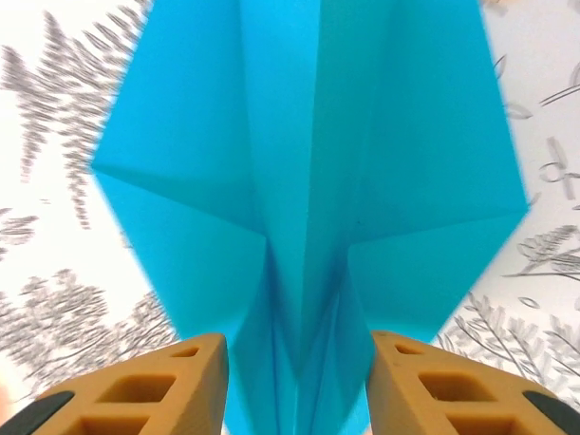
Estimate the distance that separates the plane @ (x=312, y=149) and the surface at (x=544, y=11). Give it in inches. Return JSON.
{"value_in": 3.8}
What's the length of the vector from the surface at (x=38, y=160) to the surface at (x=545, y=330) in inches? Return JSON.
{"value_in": 7.3}
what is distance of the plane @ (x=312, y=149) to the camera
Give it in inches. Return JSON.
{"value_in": 4.0}
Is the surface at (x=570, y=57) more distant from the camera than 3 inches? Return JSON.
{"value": true}
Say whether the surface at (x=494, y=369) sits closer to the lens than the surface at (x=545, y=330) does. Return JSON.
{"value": true}
